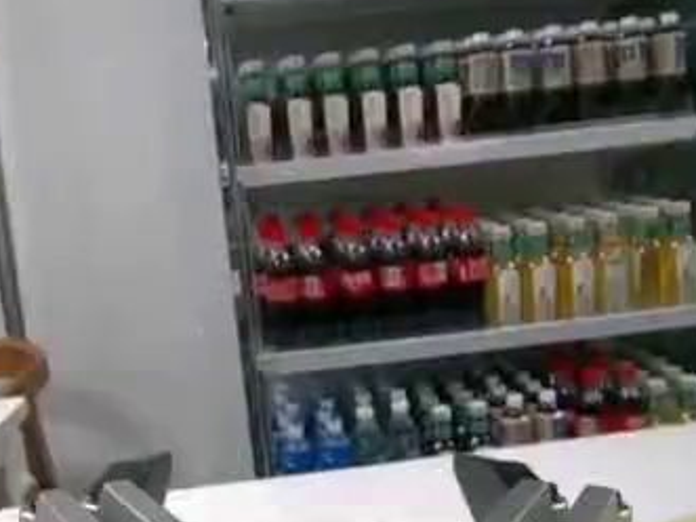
Where along the depth axis is the spot at pixel (665, 74), counting from the camera in meters? Round it. Return JSON.

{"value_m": 1.4}

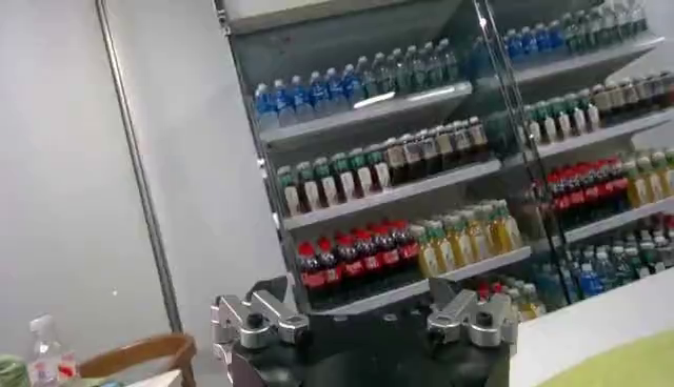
Where along the depth axis is the spot at pixel (412, 215), counting from the camera in meters? Round it. Return JSON.

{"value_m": 1.7}

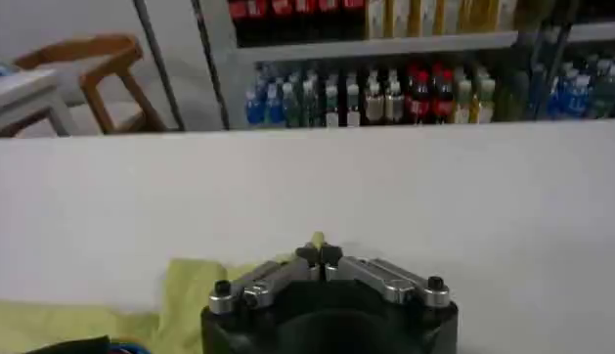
Where along the depth axis is the spot at pixel (85, 217), counting from the camera in meters? Round it. Return JSON.

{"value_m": 0.3}

